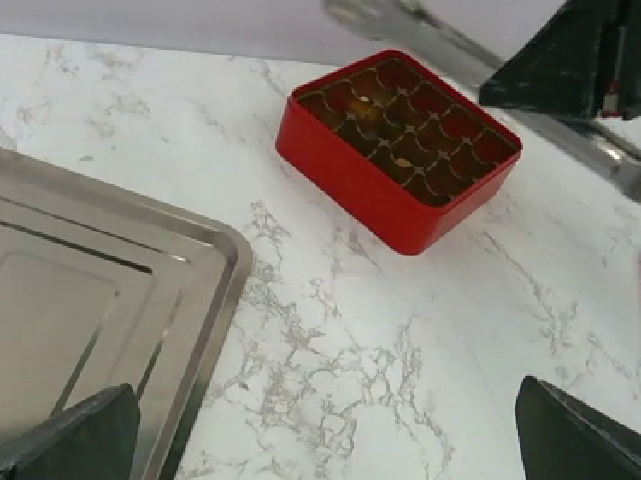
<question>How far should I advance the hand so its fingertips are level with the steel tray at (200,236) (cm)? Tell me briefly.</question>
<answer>Roughly 32.2 cm.</answer>
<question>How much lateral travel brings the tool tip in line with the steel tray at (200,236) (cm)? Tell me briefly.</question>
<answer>10.5 cm left, approximately.</answer>
